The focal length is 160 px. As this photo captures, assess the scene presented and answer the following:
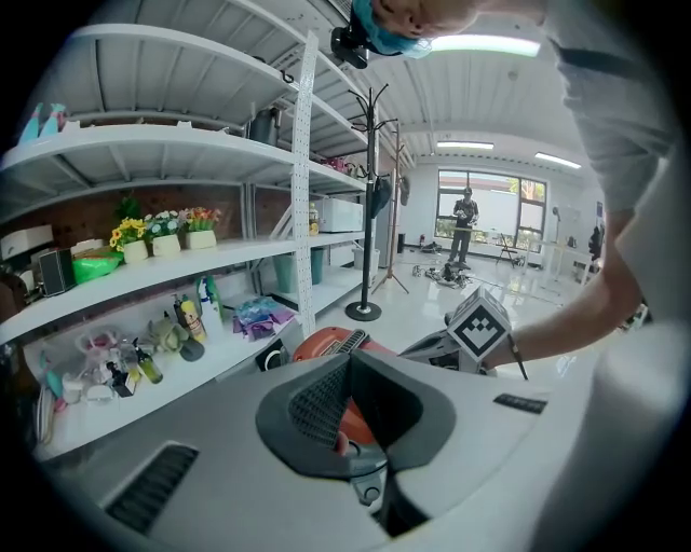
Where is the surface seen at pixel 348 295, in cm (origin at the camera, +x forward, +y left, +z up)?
(160.6, -0.3, -21.1)

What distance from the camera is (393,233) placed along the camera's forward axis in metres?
1.530

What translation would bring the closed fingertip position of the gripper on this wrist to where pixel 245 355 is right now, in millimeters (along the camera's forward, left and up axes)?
(468, 437, -285)

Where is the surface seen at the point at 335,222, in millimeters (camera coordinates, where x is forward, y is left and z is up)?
(1157, 92, 384)

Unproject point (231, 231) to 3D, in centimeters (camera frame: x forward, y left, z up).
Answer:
(102.0, 84.7, 31.9)

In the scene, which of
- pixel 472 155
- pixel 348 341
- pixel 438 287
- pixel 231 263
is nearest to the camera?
pixel 348 341

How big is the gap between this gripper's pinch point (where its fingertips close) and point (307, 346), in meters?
0.279

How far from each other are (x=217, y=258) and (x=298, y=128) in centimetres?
69.8

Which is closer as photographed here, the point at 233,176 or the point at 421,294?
the point at 233,176

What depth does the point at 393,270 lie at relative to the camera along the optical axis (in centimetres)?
250.8

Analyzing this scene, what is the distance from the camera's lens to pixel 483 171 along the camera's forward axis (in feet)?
11.066

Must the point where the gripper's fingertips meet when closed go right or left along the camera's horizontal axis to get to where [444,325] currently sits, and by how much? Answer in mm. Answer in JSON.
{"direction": "right", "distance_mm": 718}

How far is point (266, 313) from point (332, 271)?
1019 mm

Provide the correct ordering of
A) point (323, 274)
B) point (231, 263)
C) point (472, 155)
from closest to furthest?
point (231, 263) < point (323, 274) < point (472, 155)

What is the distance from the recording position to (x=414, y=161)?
399.9 centimetres

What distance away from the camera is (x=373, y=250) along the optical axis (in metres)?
1.677

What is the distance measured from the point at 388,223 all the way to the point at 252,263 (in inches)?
73.81

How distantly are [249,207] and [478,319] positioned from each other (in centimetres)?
133.6

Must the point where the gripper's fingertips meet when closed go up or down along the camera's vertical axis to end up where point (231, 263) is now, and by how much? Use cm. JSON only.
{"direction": "up", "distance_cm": 9.5}

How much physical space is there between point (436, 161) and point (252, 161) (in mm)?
5164

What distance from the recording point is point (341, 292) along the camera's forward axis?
1.272m

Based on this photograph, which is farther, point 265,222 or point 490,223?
point 490,223

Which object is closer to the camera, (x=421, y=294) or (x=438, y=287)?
(x=421, y=294)

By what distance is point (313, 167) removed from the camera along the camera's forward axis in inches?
30.36

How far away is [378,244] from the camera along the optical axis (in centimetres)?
242.0

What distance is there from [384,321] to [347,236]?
700 millimetres

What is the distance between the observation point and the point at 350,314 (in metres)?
1.236
